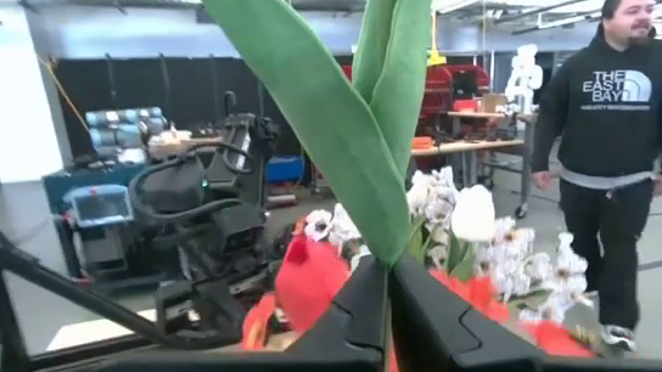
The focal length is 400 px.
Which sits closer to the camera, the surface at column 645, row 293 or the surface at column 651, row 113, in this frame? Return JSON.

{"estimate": "surface at column 651, row 113"}

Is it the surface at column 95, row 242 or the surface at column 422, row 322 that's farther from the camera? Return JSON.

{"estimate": "surface at column 95, row 242"}

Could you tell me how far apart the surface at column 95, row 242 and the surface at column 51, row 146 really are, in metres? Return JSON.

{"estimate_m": 2.91}

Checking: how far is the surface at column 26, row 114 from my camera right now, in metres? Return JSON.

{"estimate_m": 4.67}

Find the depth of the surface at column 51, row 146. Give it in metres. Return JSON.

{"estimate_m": 4.74}

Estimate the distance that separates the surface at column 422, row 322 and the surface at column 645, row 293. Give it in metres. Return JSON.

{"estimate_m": 3.10}

